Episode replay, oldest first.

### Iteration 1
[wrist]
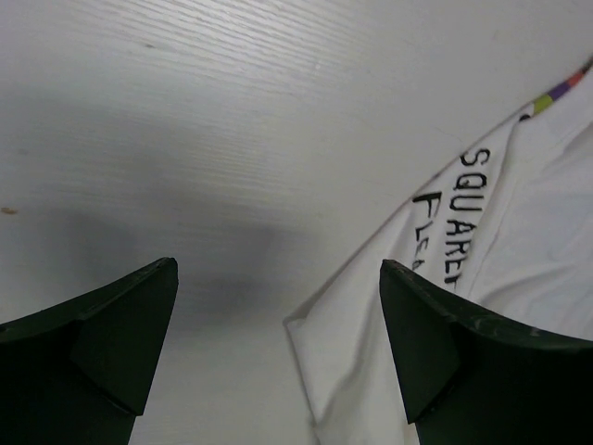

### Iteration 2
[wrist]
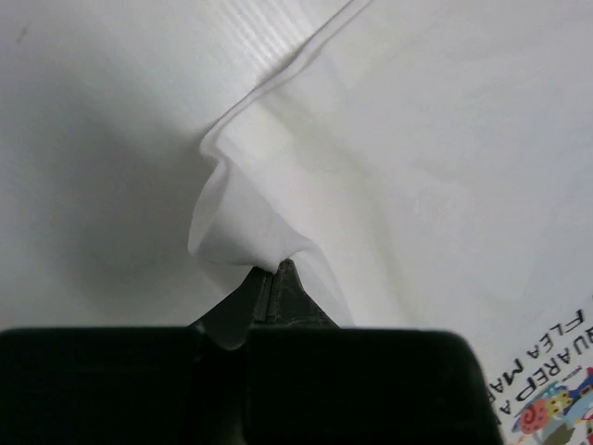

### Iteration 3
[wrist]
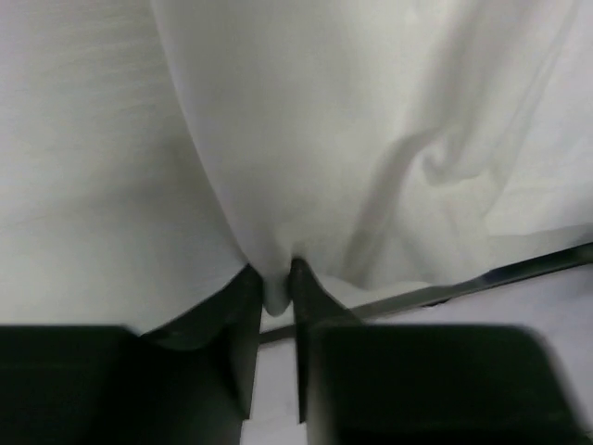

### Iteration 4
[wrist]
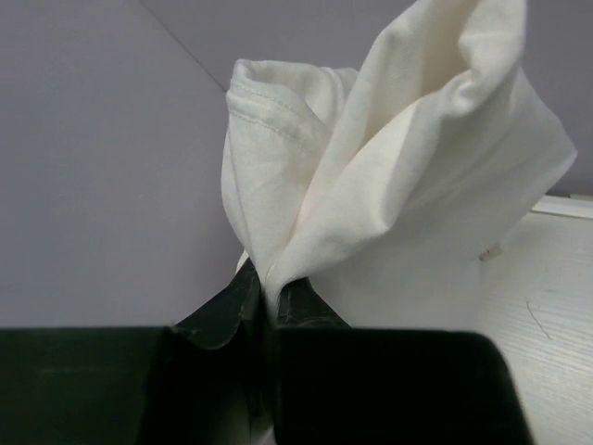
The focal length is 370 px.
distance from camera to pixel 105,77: 351 millimeters
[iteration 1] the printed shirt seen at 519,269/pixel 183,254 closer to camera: Pixel 183,254
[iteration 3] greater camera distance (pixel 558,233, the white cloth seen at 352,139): Pixel 558,233
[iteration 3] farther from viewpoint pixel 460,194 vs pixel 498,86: Pixel 460,194
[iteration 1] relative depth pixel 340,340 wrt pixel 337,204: 36 millimeters
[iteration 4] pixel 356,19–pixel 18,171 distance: 306 millimeters
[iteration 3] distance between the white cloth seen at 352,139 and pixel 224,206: 49 millimeters
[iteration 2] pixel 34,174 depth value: 170 millimeters
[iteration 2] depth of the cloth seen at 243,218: 189 millimeters
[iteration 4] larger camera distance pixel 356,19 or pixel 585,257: Pixel 585,257
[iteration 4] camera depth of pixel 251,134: 135 millimeters
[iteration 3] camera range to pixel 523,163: 142 millimeters
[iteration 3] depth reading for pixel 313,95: 109 millimeters
